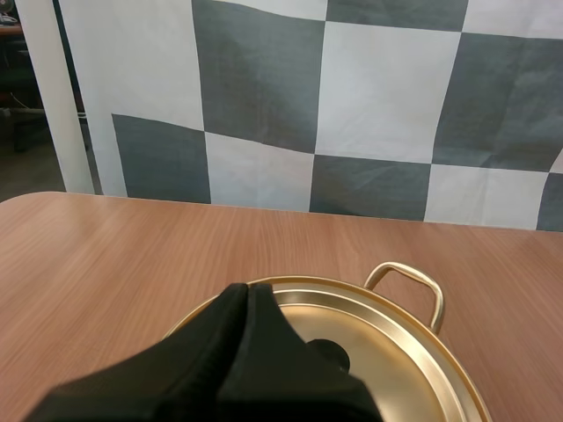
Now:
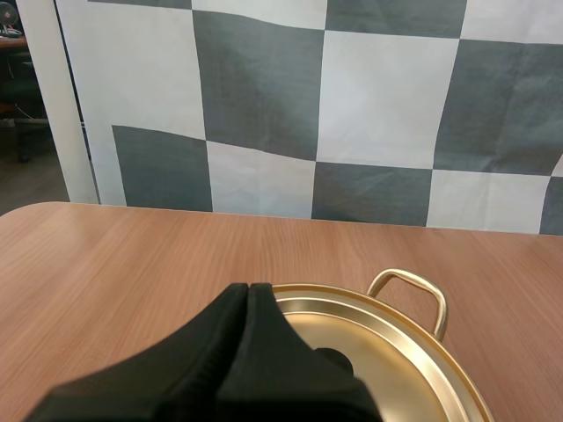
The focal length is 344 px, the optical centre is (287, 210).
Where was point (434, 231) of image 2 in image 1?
[431, 226]
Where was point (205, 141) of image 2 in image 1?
[203, 132]
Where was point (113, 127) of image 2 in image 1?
[113, 115]
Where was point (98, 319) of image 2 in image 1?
[95, 309]
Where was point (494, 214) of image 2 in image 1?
[492, 209]
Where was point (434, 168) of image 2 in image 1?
[432, 162]
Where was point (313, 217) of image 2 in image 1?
[311, 210]
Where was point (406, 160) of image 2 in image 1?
[405, 154]
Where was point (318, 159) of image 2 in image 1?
[316, 152]
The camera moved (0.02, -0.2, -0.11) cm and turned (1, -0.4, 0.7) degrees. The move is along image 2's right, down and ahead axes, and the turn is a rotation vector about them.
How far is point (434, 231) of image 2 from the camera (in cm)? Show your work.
In image 1: (431, 226)
Lens distortion: small
Corrected for the turn = (431, 226) rotated by (-1, 0.4, -0.7) degrees = (434, 230)
Disparity in y = 230 - 231 = -1 px, too small to triangulate
Depth: about 45.3 cm
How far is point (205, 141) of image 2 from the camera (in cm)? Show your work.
In image 1: (203, 132)
Lens distortion: small
Corrected for the turn = (203, 132) rotated by (-1, 0.4, -0.7) degrees = (205, 139)
Disparity in y = 139 - 141 = -2 px, too small to triangulate
Depth: about 46.9 cm
